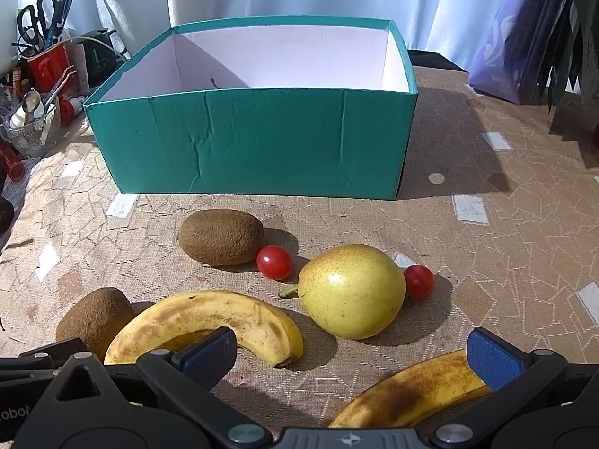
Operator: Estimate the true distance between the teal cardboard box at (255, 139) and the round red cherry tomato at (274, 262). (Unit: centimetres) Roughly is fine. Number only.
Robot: 10
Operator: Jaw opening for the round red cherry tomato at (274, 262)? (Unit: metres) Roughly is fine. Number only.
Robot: 0.03
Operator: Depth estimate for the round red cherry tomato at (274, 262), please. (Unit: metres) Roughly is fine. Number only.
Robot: 0.25
